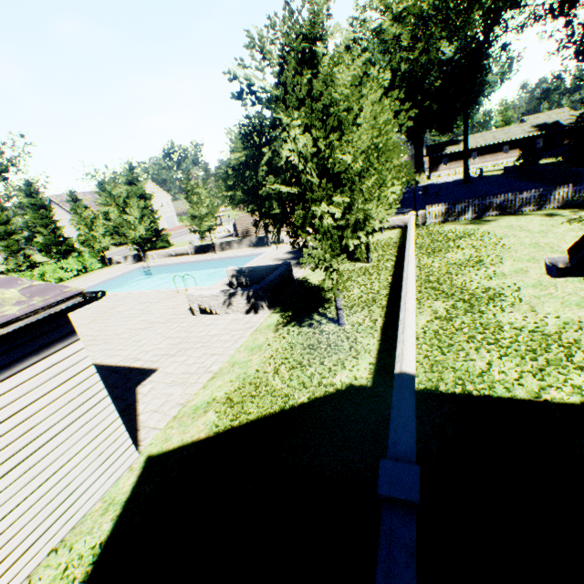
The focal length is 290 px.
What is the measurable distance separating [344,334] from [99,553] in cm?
665

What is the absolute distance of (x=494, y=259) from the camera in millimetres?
11836

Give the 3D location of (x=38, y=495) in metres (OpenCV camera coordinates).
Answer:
(-3.70, 2.98, 4.27)

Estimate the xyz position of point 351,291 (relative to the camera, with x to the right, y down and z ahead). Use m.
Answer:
(2.39, -0.02, 11.70)

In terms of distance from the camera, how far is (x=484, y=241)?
1441 cm

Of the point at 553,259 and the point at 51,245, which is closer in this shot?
the point at 553,259

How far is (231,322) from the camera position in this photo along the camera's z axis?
1116cm

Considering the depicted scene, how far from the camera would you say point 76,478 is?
4730 millimetres

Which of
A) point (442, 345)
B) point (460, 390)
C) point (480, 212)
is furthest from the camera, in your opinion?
point (480, 212)

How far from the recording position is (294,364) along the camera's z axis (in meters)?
7.66

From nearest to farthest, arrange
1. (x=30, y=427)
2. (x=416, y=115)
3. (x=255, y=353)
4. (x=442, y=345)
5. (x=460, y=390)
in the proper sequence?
(x=30, y=427), (x=460, y=390), (x=442, y=345), (x=255, y=353), (x=416, y=115)

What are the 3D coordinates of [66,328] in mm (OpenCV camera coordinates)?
(-3635, 595, 4699)

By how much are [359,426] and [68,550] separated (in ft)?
16.0

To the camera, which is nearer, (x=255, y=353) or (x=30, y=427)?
(x=30, y=427)

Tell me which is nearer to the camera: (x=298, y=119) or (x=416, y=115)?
(x=298, y=119)

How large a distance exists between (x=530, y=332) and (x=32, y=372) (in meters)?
9.78

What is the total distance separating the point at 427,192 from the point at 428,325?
3636 centimetres

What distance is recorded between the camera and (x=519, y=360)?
20.1ft

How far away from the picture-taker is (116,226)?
1135 inches

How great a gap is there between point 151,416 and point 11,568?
3069 mm

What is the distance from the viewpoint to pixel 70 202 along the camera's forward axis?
155 feet

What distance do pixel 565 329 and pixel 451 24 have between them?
37622 millimetres

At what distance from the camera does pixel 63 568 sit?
4.14 metres
